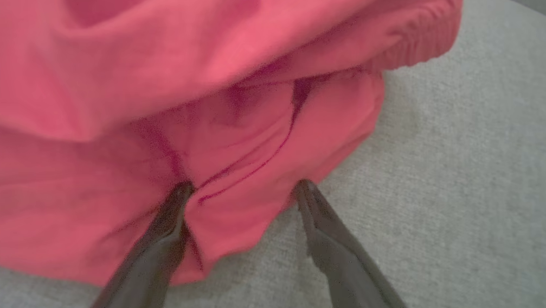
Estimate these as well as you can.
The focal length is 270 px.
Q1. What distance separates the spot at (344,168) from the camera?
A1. 116mm

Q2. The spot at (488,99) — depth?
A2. 152mm

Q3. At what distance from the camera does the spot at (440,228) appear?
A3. 112mm

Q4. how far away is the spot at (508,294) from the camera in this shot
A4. 106mm

